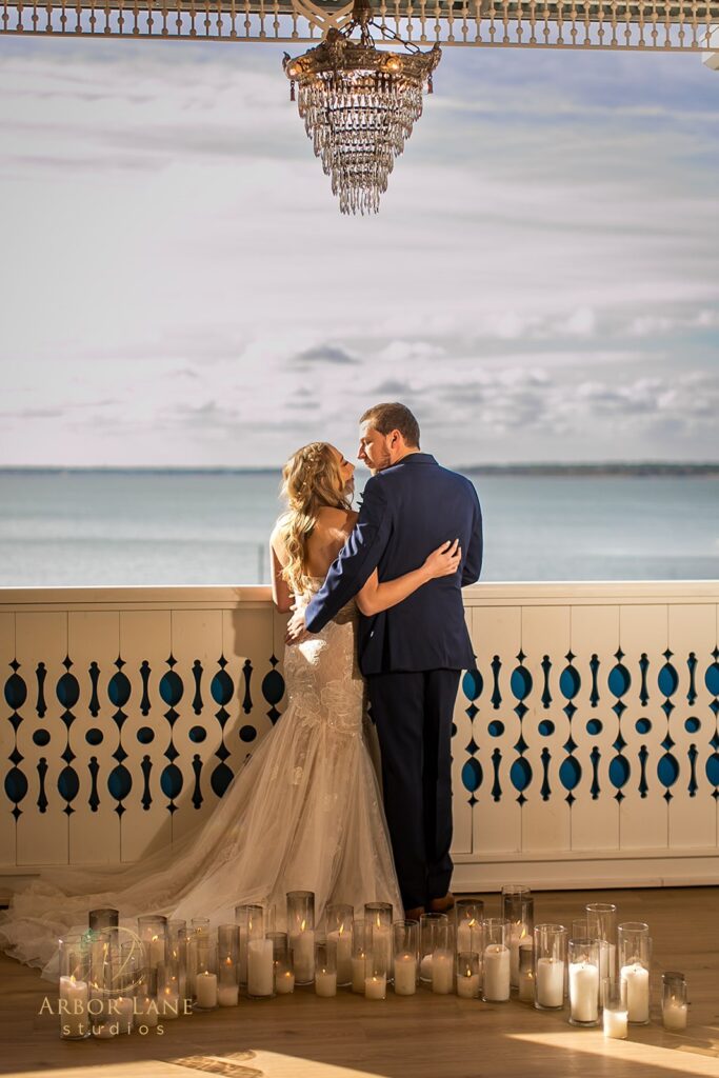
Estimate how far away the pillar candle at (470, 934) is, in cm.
353.5
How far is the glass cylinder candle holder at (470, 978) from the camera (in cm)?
350.4
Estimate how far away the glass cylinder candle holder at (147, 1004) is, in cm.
328.7
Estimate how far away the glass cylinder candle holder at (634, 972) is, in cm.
327.5
